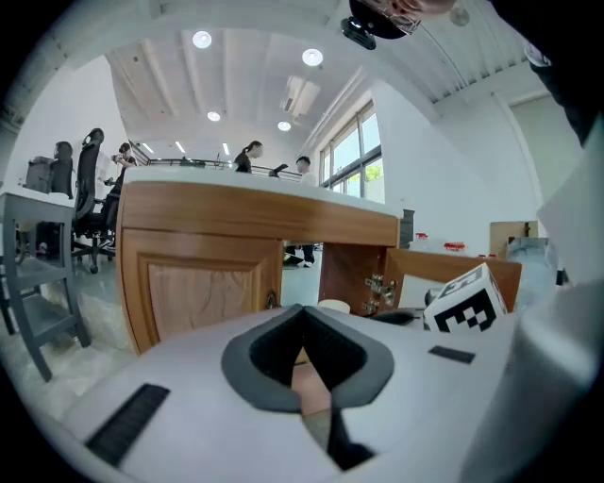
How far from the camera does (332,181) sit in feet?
15.372

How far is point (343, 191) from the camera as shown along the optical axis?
13.635 feet

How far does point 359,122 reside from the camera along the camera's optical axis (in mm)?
3346

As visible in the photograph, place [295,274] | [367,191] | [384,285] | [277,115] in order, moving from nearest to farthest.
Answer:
[384,285], [295,274], [367,191], [277,115]

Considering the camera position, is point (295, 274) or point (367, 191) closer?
point (295, 274)

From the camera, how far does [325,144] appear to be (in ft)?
17.187

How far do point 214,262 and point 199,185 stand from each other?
0.389 ft

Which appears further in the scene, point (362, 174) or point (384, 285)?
point (362, 174)

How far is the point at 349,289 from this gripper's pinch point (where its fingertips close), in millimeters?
380

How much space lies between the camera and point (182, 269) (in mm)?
178

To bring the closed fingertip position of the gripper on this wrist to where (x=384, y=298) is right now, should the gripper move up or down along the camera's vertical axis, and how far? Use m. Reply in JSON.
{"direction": "down", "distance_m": 0.085}

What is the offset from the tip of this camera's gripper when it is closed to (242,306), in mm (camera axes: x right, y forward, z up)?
(-105, 98, -55)

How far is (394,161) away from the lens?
214.9 cm

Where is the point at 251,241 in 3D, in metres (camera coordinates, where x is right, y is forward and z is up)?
(-0.076, 0.206, -0.002)

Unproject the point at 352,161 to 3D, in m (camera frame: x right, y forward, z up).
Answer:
(1.483, 3.745, 2.290)

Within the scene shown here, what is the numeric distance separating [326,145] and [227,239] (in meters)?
6.551

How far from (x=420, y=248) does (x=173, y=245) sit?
1.673 m

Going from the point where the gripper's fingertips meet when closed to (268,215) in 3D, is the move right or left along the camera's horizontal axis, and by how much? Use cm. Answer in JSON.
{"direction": "left", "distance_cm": 5.9}

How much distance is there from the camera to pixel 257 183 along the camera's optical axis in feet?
0.687

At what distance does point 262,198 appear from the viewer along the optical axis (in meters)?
0.209

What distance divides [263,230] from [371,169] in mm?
3887

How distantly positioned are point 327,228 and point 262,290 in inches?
5.84

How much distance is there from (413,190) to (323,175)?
14.039ft

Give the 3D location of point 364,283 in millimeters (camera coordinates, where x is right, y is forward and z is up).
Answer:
(179, 377, -126)

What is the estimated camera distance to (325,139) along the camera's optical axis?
16.019 ft

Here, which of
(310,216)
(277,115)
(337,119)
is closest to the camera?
(310,216)

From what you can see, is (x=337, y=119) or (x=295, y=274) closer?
(x=295, y=274)
